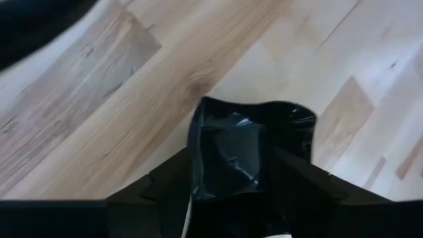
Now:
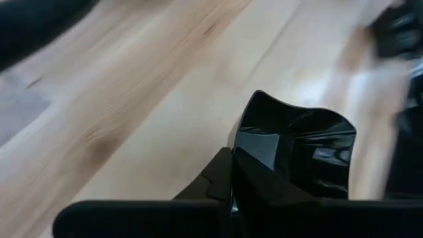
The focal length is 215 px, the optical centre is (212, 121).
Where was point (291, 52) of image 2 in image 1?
[377, 10]
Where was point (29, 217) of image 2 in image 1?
[146, 136]
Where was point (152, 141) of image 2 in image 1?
[236, 88]
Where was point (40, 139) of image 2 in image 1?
[153, 76]
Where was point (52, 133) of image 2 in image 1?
[161, 72]
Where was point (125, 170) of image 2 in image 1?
hidden
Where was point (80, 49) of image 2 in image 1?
out of view
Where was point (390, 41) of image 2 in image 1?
out of view
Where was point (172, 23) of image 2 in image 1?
out of view
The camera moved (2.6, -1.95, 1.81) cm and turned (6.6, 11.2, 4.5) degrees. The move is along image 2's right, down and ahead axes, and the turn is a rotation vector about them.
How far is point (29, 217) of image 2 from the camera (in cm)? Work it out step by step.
In image 1: (146, 136)
Lens distortion: small
Without the rotation = (146, 136) rotated by (-6.6, -11.2, -4.5) degrees = (97, 171)
Shift in x = 97 - 29 = 68 px
Pixels from centre = 97 - 212 = -115 px
Depth = (focal length · move right - pixels from centre · move ahead) / shift = (215 · 2.6 - (-115) · 1.81) / 68 = (559 - (-208.15)) / 68 = 767.15 / 68 = 11.3 cm
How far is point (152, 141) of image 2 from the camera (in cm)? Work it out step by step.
In image 1: (236, 88)
Lens distortion: small
Without the rotation = (236, 88) rotated by (-6.6, -11.2, -4.5) degrees = (192, 113)
Shift in x = 192 - 152 = 40 px
Pixels from centre = 192 - 212 = -20 px
Depth = (focal length · move right - pixels from centre · move ahead) / shift = (215 · 2.6 - (-20) · 1.81) / 40 = (559 - (-36.2)) / 40 = 595.2 / 40 = 14.9 cm
